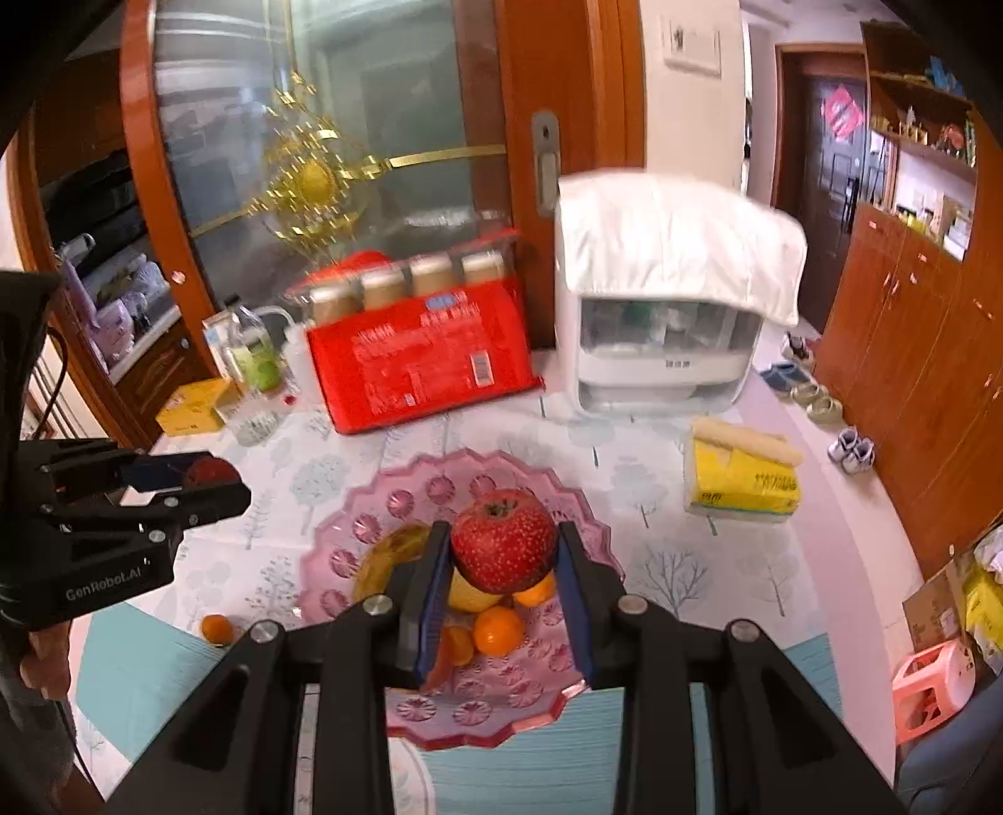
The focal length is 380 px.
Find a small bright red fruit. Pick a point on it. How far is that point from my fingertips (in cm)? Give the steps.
Where the fingertips would meet: pixel (506, 536), depth: about 12.9 cm
Small bright red fruit: pixel (506, 536), depth: about 10.3 cm
Forward = object depth - fingertip depth = 10.3 - 12.9 = -2.6 cm
Right of the fingertips: about 0.0 cm
Down from the fingertips: about -0.8 cm
Total distance = sqrt(forward^2 + right^2 + down^2) = sqrt((-2.6)^2 + 0.0^2 + (-0.8)^2) = 2.7 cm
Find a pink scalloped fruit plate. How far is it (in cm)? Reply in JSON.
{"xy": [489, 700], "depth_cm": 24.1}
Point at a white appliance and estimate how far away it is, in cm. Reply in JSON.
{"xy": [674, 270], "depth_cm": 32.0}
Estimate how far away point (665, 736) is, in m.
0.04
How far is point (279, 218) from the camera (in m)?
0.49
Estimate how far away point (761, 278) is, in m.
0.32
